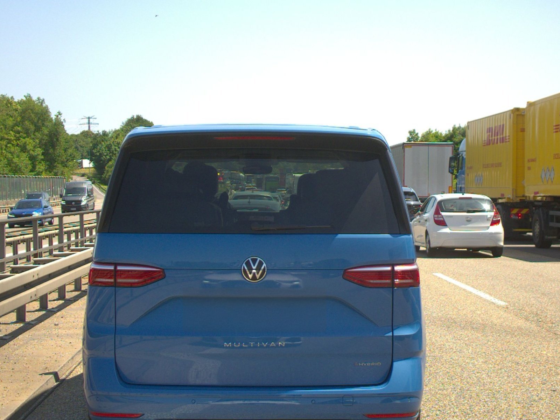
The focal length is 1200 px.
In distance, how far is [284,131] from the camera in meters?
6.60

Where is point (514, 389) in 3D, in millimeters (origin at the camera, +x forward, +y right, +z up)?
(9202, 1796, -1366)

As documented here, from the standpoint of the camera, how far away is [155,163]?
626 centimetres

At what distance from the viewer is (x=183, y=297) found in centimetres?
613

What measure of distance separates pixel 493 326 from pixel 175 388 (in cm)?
785

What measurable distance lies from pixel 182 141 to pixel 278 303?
96 centimetres

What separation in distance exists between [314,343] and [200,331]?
59 centimetres

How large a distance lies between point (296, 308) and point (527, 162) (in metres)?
29.9

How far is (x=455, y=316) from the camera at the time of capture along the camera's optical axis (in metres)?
14.4

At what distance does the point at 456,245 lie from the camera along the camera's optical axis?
1077 inches

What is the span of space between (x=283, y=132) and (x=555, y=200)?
2675 centimetres

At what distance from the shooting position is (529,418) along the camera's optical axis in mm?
8077

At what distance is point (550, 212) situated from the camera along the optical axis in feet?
106

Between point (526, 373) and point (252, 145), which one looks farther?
point (526, 373)

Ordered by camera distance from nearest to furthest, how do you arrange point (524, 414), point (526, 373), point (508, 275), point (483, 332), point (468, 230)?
point (524, 414) < point (526, 373) < point (483, 332) < point (508, 275) < point (468, 230)

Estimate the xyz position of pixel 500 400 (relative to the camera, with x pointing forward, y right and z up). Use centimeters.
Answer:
(869, 160, -137)

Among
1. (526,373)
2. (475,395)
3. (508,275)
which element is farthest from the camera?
(508,275)

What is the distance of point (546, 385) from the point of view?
942cm

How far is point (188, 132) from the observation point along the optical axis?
6.88 meters

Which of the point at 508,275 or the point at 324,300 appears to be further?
the point at 508,275

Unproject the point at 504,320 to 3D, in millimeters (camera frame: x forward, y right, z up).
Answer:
(14015, 2620, -1287)

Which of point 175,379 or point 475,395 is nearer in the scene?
point 175,379

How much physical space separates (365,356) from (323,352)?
22cm
